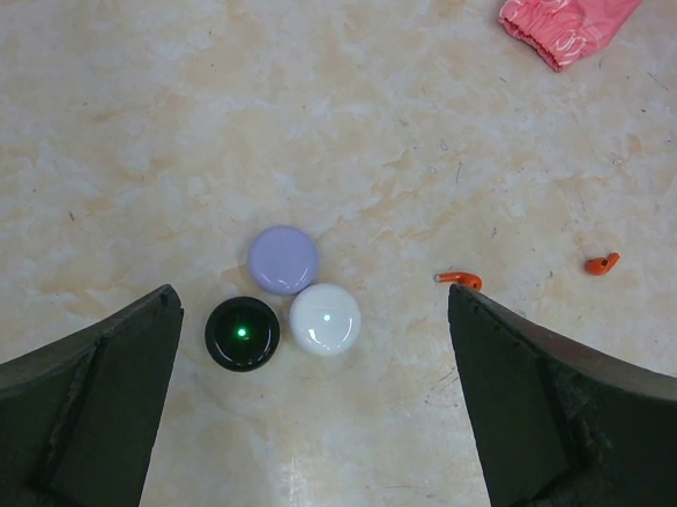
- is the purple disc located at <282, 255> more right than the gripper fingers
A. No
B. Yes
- A. No
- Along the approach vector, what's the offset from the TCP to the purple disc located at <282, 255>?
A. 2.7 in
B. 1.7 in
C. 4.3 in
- C. 4.3 in
